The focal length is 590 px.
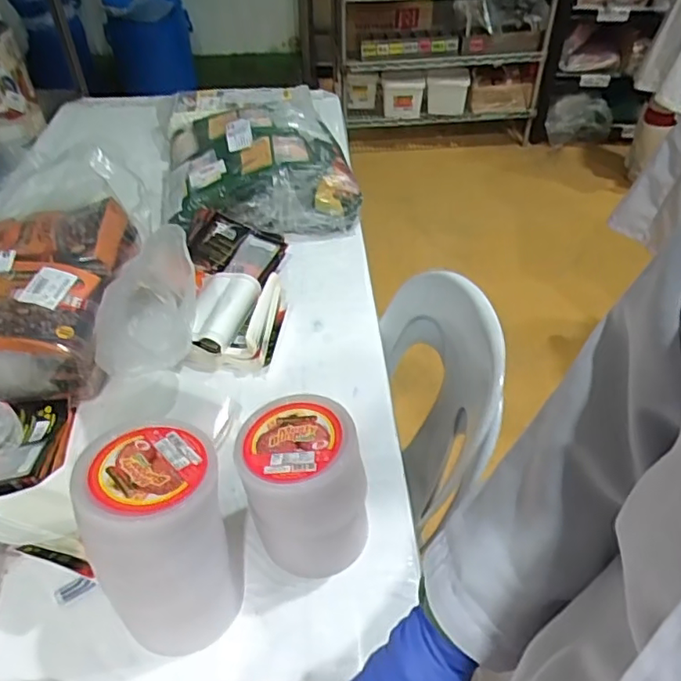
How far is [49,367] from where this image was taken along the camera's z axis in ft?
2.506

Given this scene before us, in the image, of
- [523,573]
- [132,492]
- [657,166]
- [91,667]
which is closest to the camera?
[523,573]

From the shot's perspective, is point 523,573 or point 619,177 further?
point 619,177

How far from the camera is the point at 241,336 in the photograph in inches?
34.35

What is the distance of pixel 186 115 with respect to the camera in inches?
53.08

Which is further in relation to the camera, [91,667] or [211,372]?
[211,372]

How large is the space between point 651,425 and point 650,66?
2.255 meters

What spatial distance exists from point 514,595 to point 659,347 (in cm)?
17.2

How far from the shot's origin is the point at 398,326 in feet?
3.178

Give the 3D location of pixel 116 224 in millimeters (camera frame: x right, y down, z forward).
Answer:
(-367, -190, 958)

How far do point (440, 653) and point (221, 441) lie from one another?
1.404ft

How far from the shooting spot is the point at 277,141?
1.129m

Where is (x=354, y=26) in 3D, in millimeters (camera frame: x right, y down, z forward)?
(62, -1354, 2522)

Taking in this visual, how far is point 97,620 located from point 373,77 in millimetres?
2599

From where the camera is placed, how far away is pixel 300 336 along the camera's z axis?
0.922 m

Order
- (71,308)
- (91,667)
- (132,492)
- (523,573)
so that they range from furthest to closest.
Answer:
1. (71,308)
2. (91,667)
3. (132,492)
4. (523,573)

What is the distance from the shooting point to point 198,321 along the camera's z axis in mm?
858

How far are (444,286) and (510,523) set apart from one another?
523mm

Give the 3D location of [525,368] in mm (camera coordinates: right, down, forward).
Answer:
(585, 88, 1850)

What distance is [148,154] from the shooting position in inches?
57.01

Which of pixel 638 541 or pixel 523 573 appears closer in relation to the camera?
pixel 638 541

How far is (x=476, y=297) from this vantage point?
0.749m

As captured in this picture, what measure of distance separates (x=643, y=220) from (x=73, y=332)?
1.398m
